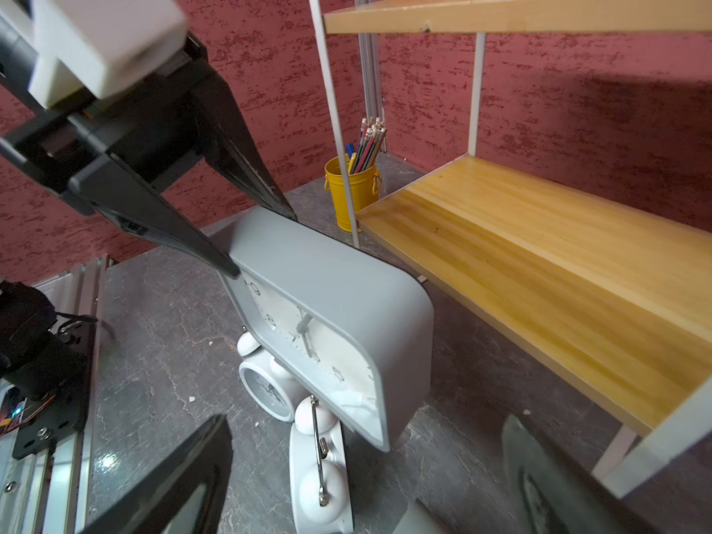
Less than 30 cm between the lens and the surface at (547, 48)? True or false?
false
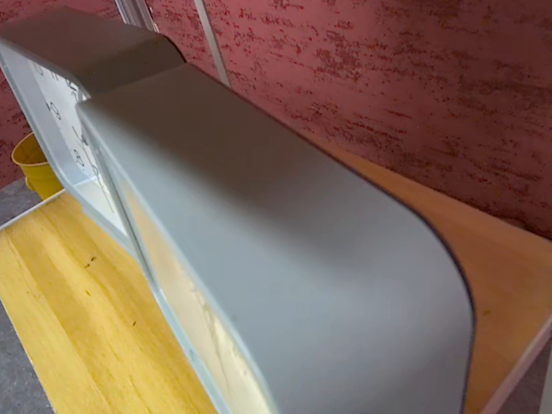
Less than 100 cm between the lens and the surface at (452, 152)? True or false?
true
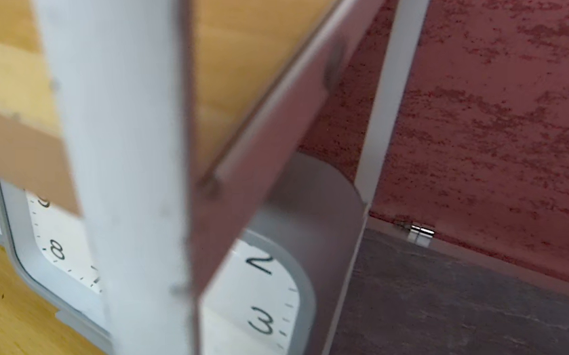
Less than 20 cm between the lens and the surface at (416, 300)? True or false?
false
